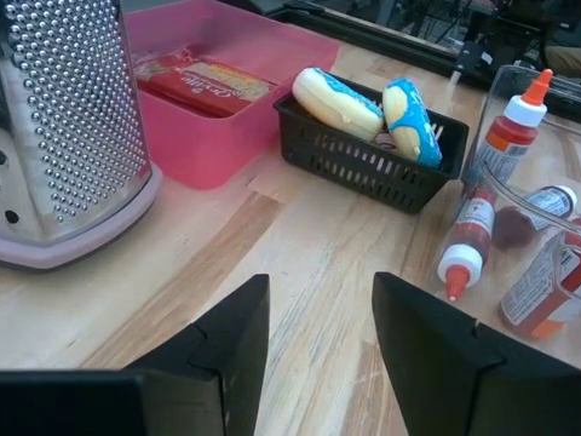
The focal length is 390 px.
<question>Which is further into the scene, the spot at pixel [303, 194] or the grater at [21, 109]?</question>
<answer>the spot at pixel [303, 194]</answer>
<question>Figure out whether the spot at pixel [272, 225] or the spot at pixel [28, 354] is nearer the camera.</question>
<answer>the spot at pixel [28, 354]</answer>
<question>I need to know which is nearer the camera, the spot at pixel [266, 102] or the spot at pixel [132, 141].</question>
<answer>the spot at pixel [132, 141]</answer>
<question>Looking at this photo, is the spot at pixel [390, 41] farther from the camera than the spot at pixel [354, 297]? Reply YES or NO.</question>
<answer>YES</answer>
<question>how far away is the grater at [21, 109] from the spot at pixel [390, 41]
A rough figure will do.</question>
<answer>66 cm</answer>
